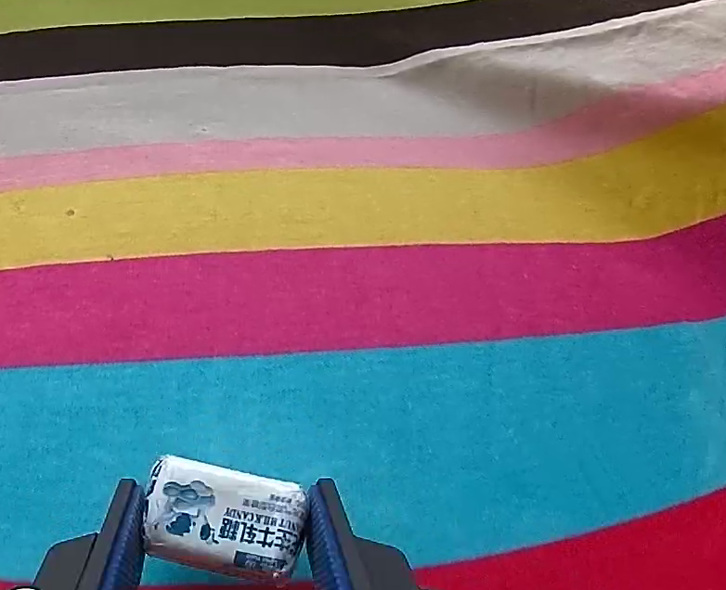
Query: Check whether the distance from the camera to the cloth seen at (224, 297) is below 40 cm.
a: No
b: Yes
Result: b
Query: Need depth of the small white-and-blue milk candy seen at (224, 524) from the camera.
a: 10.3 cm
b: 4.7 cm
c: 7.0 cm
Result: a
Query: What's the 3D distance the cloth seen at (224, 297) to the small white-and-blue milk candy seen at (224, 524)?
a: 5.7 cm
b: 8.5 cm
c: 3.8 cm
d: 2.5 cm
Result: b
